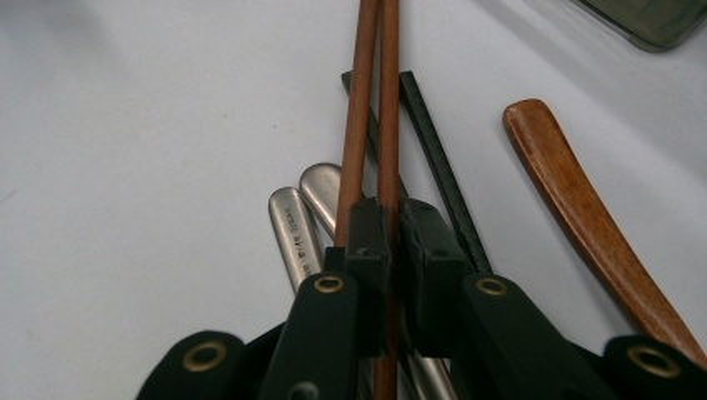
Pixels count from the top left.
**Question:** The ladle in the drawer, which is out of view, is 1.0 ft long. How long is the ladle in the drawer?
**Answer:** The ladle in the drawer is 1.0 ft long.

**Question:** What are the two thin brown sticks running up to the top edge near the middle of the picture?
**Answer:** Chopsticks

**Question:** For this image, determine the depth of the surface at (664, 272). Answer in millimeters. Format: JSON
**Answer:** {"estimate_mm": 108}

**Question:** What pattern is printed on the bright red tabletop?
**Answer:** The tabletop isn't red or patterned; it is a plain whitish-grey.

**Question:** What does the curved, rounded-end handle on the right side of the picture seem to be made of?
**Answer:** Wood

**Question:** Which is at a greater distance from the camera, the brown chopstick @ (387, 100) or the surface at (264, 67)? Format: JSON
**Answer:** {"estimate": "surface at (264, 67)"}

